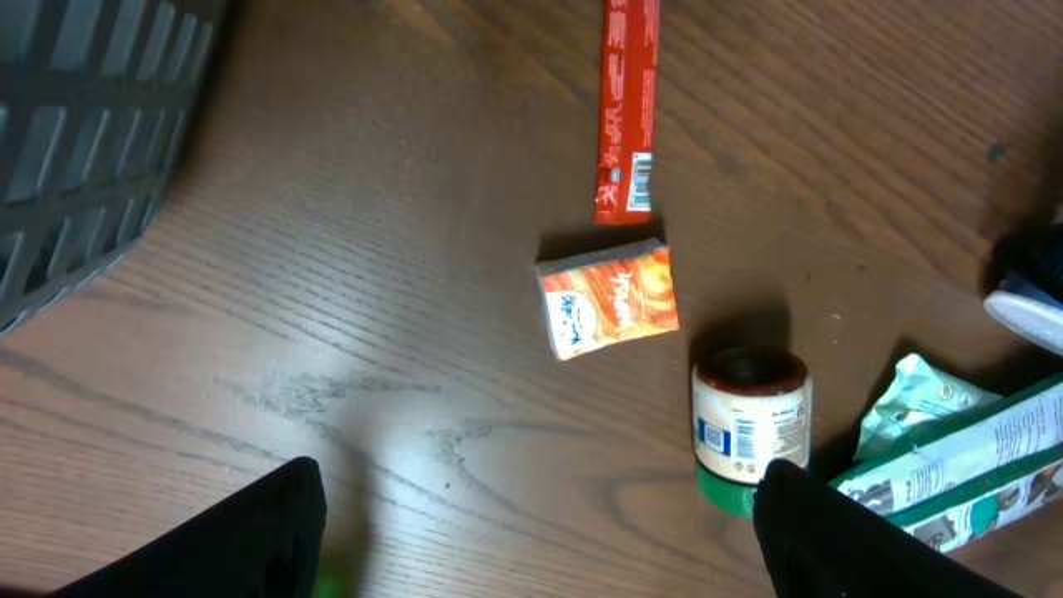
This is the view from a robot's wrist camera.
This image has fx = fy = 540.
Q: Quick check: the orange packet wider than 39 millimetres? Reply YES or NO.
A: YES.
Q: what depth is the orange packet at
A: 293 millimetres.
